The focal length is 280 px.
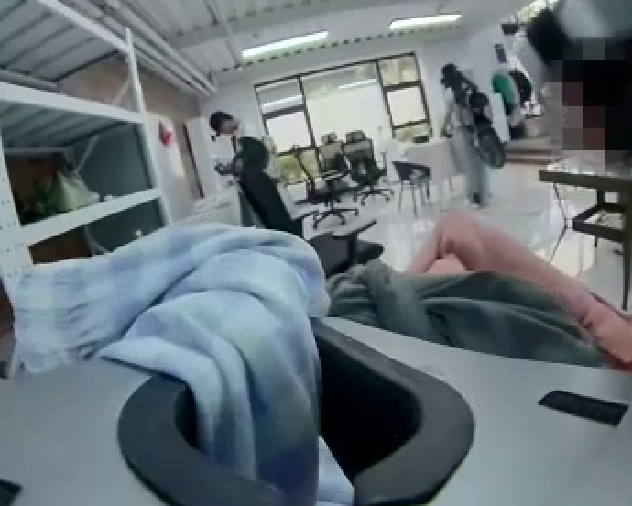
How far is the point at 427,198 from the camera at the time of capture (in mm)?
3625

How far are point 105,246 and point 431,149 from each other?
318.1cm

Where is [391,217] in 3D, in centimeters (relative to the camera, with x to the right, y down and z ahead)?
(93.0, -41.9, 340.4)

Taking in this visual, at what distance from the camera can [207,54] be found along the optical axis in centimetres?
326.6

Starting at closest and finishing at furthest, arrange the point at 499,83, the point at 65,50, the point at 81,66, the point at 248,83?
the point at 65,50
the point at 81,66
the point at 248,83
the point at 499,83

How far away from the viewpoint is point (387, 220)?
3.296 m

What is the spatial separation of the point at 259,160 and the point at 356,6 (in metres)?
3.178

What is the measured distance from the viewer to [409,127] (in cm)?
482.9

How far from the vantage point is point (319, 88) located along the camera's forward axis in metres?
4.399

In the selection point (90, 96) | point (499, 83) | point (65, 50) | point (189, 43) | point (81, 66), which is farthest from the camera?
point (499, 83)

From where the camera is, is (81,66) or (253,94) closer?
(81,66)

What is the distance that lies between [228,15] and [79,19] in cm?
261.0

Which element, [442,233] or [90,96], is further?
[90,96]

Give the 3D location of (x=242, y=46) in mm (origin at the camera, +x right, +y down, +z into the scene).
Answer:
(-1070, -3091, 3342)

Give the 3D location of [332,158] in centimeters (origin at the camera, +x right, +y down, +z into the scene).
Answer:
(32.3, -168.1, 481.0)

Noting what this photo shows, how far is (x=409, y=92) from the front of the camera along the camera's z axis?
181.02 inches

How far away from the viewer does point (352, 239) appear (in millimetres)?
1366

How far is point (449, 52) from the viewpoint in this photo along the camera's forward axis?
4.403 m

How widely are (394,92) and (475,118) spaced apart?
2598mm

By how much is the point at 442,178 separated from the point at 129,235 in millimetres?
3075

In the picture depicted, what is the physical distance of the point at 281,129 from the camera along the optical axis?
15.040 ft

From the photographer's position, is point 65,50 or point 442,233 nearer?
point 442,233

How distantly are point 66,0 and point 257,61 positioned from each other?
3642 millimetres
